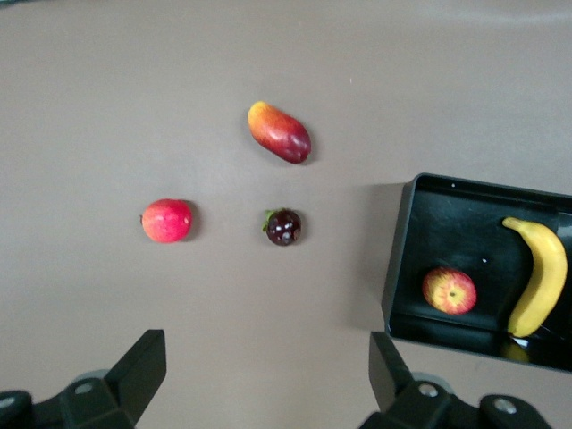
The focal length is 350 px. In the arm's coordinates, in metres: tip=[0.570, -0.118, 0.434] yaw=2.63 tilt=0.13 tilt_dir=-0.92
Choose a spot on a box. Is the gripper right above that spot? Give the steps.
Box: pixel (397, 259)
Where the gripper would land: (312, 244)
Gap right in the image ≈ 0.126 m
Gap up in the image ≈ -0.014 m
Image right, in the arm's axes = (cos(yaw), sin(yaw)) = (cos(2.63), sin(2.63)) = (-0.872, 0.490)
Image up, in the arm's axes = (-sin(yaw), cos(yaw)) = (-0.490, -0.872)
Move = gap right × image right + gap up × image up = 0.126 × (-0.872, 0.490) + (-0.014) × (-0.490, -0.872) = (-0.103, 0.074) m
New position = tip + move = (0.570, -0.118) + (-0.103, 0.074) = (0.467, -0.044) m
Distance to move = √((-0.103)² + 0.074²) = 0.127 m
Lined up (within 0.02 m)? 0.127 ≥ 0.02, so no
